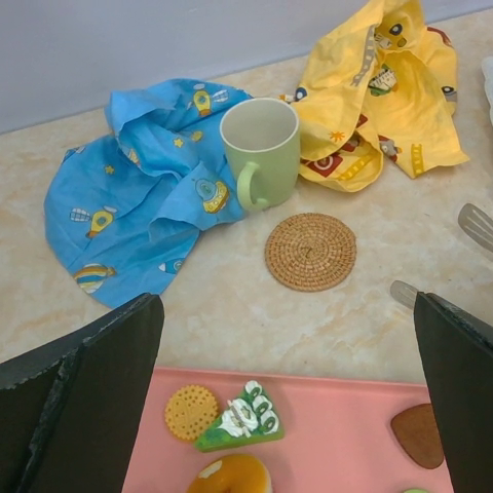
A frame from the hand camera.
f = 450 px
1. For a 4.8 centimetres opening, is the glossy pale green mug at (259, 125) narrow enough? True or false?
false
2. is the round woven brown coaster at (310, 241) over 19 centimetres wide
True or false?
false
3. Which lies at the greater depth: the round woven brown coaster at (310, 241) or the pink plastic tray at (338, 454)?
Looking at the round woven brown coaster at (310, 241) and the pink plastic tray at (338, 454), the one further back is the round woven brown coaster.
4. what is distance of the glossy pale green mug at (259, 125) to the camera
The camera is separated from the glossy pale green mug at (259, 125) by 48.4 centimetres.
5. Can you measure the round woven brown coaster at (310, 241) to the glossy pale green mug at (259, 125)?
The direct distance between the round woven brown coaster at (310, 241) and the glossy pale green mug at (259, 125) works out to 13.8 centimetres.
6. Length of the glossy pale green mug at (259, 125) (longest side)?
The real-world length of the glossy pale green mug at (259, 125) comes to approximately 11.7 centimetres.
